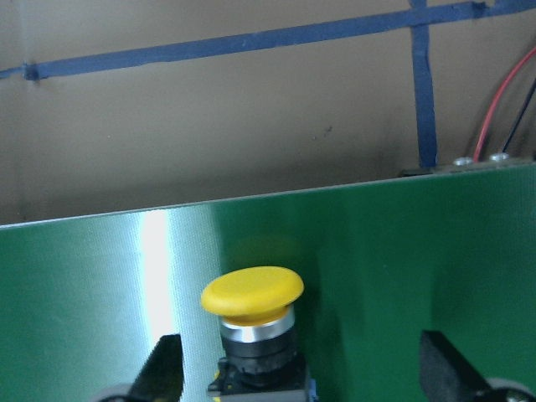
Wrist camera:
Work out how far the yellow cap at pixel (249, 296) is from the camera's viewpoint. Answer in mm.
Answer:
~143 mm
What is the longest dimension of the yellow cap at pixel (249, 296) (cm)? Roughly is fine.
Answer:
~4 cm
